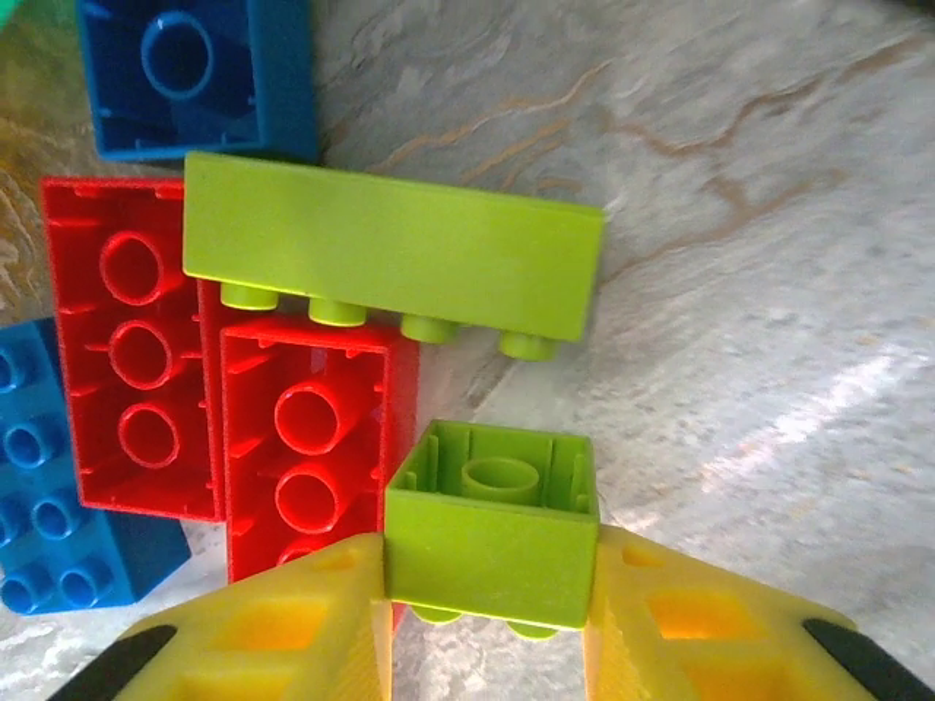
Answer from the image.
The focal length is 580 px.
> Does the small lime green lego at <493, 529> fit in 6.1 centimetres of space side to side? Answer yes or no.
yes
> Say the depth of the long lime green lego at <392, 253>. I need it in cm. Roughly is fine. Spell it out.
eight centimetres
